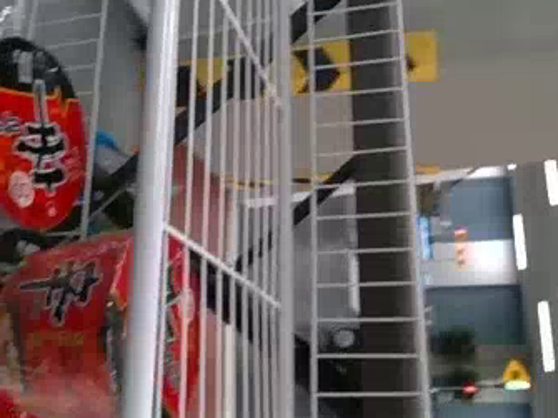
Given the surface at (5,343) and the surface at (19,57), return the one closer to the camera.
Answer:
The surface at (5,343)
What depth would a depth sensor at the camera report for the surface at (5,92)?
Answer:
Around 462 mm
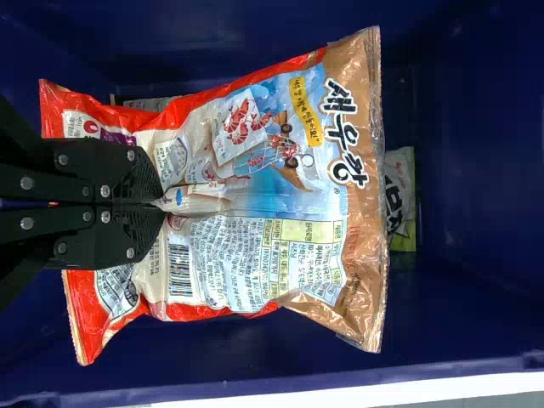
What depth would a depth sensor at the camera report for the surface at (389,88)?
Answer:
Around 260 mm
